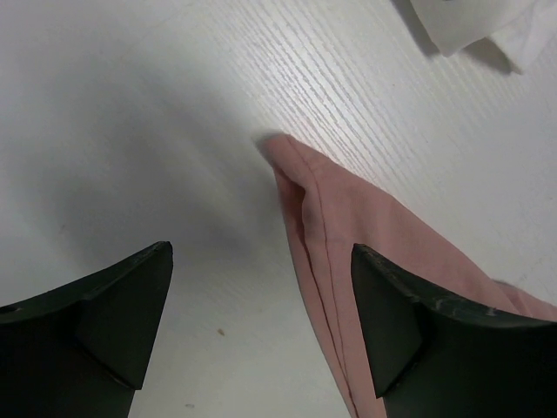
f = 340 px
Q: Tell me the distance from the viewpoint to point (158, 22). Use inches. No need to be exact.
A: 6 inches
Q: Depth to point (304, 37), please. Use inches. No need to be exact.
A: 7 inches
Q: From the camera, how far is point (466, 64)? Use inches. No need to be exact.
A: 7 inches
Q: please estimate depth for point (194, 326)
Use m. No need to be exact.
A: 0.22 metres
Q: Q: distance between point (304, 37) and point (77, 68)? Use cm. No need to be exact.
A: 11 centimetres
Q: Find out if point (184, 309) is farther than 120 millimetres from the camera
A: yep
